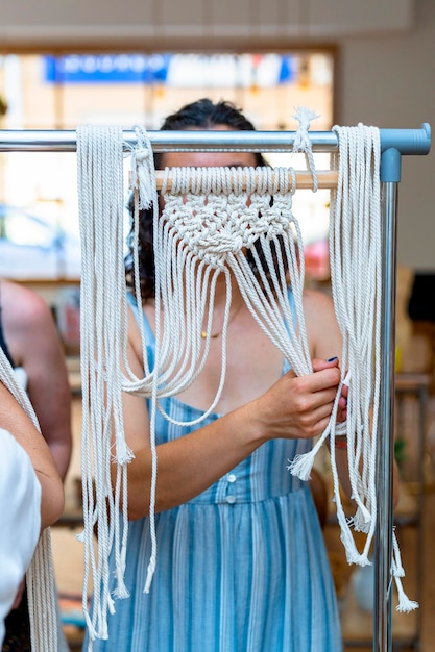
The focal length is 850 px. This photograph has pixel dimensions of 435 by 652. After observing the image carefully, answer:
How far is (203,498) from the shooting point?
3.83 ft

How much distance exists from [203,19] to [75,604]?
356 centimetres

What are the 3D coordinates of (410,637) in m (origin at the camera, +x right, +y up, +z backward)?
(0.54, -0.87, -2.38)

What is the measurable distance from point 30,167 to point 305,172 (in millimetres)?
4848

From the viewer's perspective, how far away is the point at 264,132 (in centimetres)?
86

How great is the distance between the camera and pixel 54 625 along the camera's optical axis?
0.95 meters

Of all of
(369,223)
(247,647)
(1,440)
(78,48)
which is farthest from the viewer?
(78,48)

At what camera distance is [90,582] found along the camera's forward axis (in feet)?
9.15

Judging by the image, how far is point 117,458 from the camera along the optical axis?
0.89 metres

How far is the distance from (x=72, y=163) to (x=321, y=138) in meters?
4.58

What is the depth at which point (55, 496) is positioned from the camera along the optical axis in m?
0.80

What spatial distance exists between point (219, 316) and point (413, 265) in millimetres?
4332

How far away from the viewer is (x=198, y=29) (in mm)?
4922

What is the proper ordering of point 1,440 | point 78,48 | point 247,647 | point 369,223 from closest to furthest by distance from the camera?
point 1,440
point 369,223
point 247,647
point 78,48

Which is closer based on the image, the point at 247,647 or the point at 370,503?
the point at 370,503

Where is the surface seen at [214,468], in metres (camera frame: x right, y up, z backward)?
(0.00, -0.17, -1.00)

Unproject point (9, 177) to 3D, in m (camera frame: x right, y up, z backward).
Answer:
(-1.33, 0.95, -5.45)

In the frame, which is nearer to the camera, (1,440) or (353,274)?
(1,440)

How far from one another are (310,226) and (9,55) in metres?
2.14

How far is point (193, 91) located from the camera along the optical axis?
529 cm

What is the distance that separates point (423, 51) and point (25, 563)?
494 cm

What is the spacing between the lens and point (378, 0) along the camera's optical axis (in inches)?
187
